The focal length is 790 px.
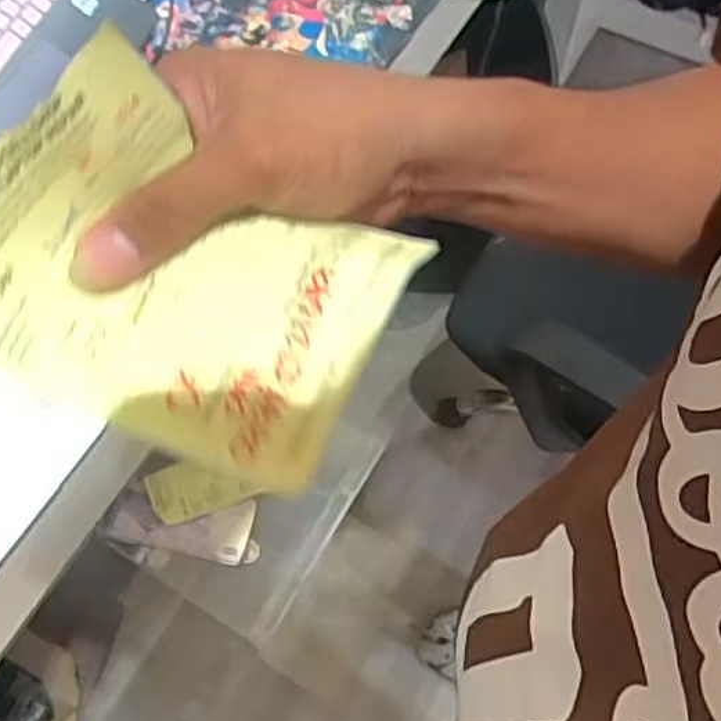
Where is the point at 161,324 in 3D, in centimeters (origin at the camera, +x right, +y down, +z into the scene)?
(-6.4, -1.2, 25.1)

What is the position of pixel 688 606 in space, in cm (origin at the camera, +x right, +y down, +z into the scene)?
(8.9, 6.6, 22.1)

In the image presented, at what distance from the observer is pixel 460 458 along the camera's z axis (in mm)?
1403

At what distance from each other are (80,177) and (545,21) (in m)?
1.52

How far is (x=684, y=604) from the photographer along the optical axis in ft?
0.73

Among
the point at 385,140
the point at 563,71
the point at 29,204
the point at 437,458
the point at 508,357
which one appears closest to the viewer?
the point at 29,204

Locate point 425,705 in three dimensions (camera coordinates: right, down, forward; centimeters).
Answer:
(9.9, 52.7, 125.3)

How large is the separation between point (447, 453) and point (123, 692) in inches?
25.90

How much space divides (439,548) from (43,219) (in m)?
1.21

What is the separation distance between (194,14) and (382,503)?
862 mm

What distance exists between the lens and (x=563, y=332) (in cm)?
80.5

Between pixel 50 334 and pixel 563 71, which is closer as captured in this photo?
pixel 50 334

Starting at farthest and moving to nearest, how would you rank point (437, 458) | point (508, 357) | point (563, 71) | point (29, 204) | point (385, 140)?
1. point (563, 71)
2. point (437, 458)
3. point (508, 357)
4. point (385, 140)
5. point (29, 204)

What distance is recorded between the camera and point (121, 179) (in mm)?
256

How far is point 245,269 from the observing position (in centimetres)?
25.4

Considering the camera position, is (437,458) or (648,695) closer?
(648,695)

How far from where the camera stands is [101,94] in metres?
0.23

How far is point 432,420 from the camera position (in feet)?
4.75

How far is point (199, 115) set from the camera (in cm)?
25.6

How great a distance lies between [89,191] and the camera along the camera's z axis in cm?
25.0

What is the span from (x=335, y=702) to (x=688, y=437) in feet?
3.89

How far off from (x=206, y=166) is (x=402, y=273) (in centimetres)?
6.9
